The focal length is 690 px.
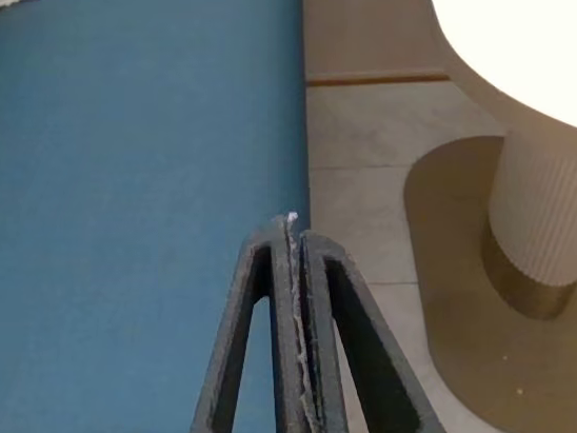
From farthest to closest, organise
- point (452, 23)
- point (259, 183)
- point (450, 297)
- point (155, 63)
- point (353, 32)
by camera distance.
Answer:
1. point (353, 32)
2. point (450, 297)
3. point (155, 63)
4. point (259, 183)
5. point (452, 23)

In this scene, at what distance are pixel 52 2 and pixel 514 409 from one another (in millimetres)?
961

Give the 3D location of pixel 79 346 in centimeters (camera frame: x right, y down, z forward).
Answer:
(-18.7, 11.5, 59.1)

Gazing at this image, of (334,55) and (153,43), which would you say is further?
(334,55)

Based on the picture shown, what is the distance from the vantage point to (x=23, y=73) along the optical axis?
938mm

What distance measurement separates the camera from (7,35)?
1017 millimetres

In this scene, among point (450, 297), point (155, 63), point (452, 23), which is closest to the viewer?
point (452, 23)

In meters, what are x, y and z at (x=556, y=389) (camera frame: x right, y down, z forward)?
(0.413, 0.271, 1.099)

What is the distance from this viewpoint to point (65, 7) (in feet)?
3.528

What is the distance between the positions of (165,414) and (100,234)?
233mm

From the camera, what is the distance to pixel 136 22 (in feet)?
3.359

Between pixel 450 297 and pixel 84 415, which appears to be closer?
pixel 84 415

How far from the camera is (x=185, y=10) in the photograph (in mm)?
1042

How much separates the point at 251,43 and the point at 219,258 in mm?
408

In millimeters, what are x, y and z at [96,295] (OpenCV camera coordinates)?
(-183, 74, 633)

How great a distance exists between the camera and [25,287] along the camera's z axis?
0.646 m

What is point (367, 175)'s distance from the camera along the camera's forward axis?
145.7 centimetres

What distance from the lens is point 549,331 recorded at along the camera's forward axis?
1175 mm

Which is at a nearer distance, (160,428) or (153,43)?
(160,428)

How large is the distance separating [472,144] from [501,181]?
40.2 centimetres

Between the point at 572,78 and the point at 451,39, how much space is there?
0.249 feet

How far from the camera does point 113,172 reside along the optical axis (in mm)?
767
